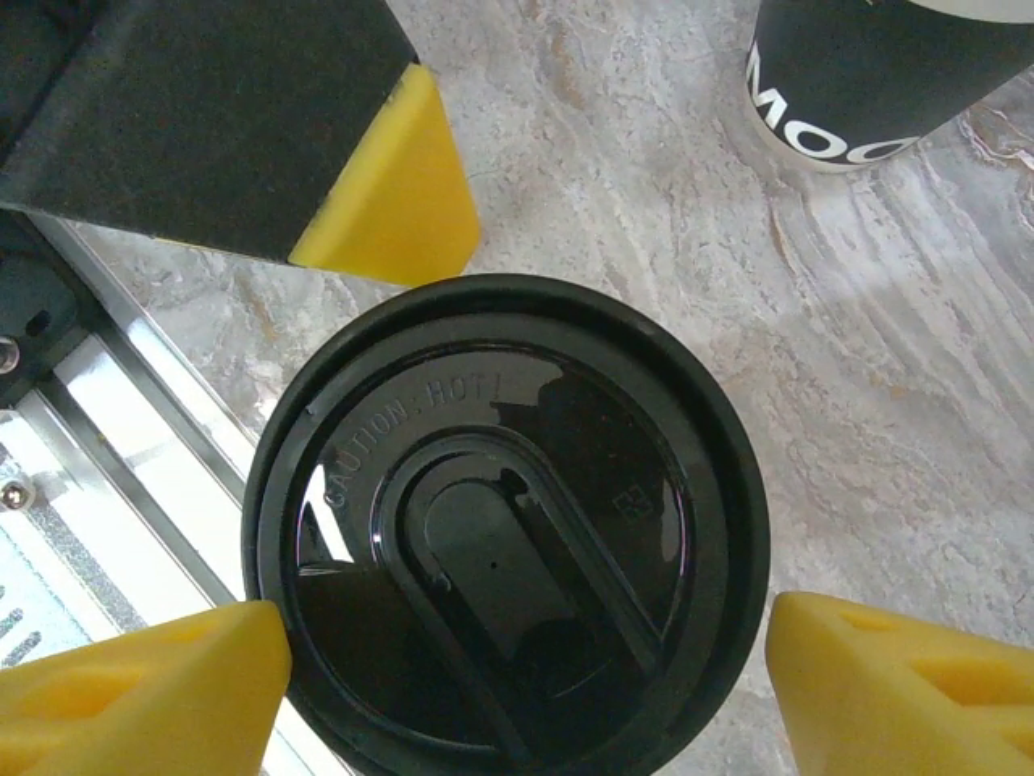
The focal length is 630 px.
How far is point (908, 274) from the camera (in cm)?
21.1
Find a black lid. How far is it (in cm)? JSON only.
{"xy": [508, 518], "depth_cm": 9.6}
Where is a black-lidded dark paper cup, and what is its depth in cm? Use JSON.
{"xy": [852, 80], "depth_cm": 15.9}
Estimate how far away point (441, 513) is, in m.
0.098
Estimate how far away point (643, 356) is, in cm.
10.3
